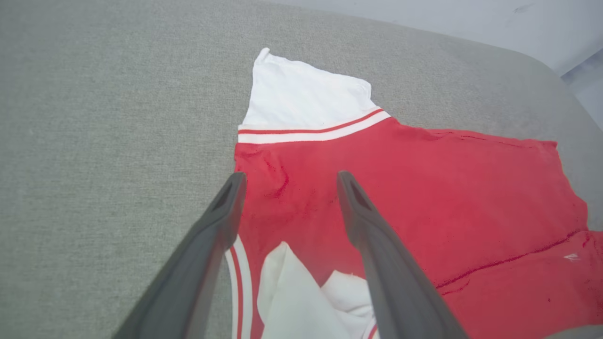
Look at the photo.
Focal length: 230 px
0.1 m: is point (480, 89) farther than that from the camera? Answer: Yes.
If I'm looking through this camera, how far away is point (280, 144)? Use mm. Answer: ~222 mm.
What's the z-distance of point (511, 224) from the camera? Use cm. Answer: ~24.3 cm.
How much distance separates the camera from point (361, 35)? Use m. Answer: ~0.355 m.
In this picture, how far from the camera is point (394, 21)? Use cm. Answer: ~59.2 cm.
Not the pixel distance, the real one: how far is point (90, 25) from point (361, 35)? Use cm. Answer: ~35.9 cm.
